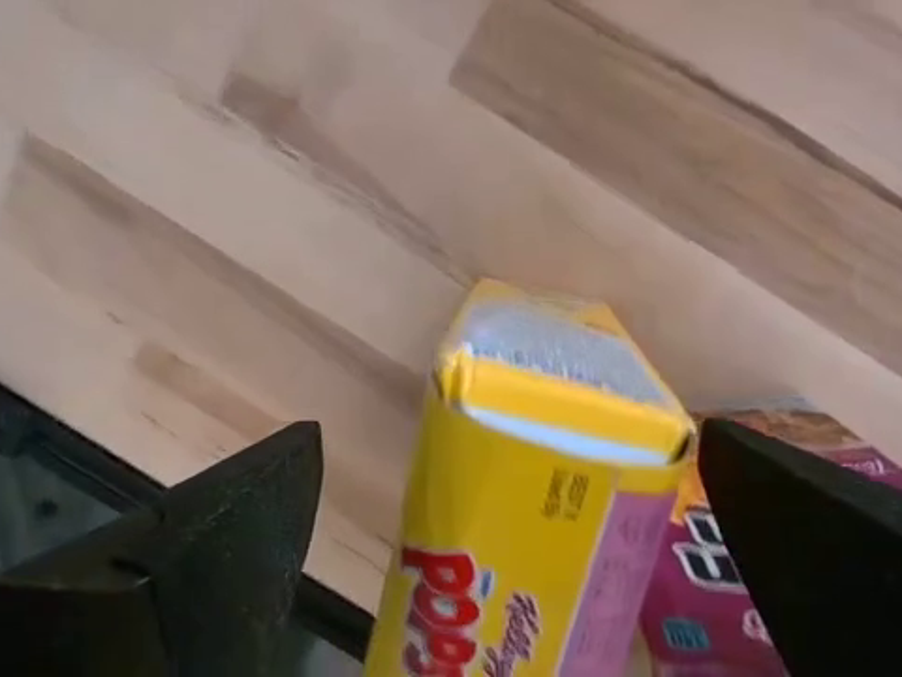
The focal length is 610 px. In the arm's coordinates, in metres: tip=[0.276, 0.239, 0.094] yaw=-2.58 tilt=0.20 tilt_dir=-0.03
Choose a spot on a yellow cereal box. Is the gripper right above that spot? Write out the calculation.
Yellow cereal box: at (555, 433)
Spot straight below the gripper: (519, 443)
Offset right in the image: about 0.006 m
Offset up in the image: about 0.012 m
Image right, in the arm's axes = (cos(yaw), sin(yaw)) = (cos(-2.58), sin(-2.58)) = (-0.846, -0.533)
Image up, in the arm's axes = (-sin(yaw), cos(yaw)) = (0.533, -0.846)
Move = offset right * image right + offset up * image up = 0.006 * (-0.846, -0.533) + 0.012 * (0.533, -0.846) = (0.001, -0.013) m
Goal = tip + move = (0.276, 0.239) + (0.001, -0.013) = (0.277, 0.226) m
Length of the move = sqrt(0.001^2 + (-0.013)^2) = 0.013 m
Lined up (within 0.02 m)? 0.013 < 0.02, so yes
